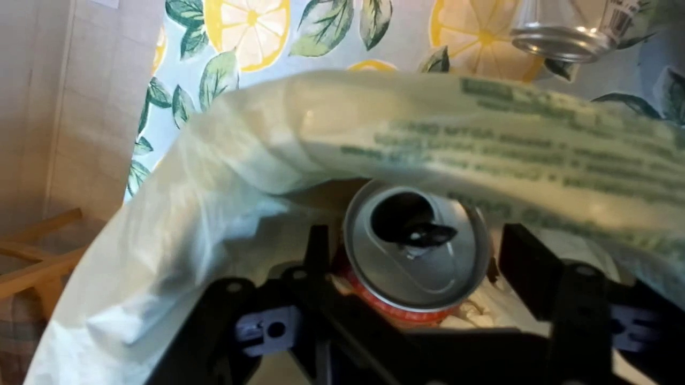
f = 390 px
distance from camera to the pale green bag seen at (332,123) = 3 in
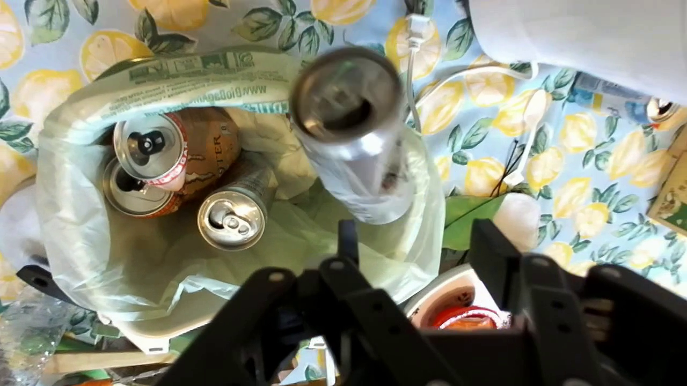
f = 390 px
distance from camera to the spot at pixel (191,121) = 13 in
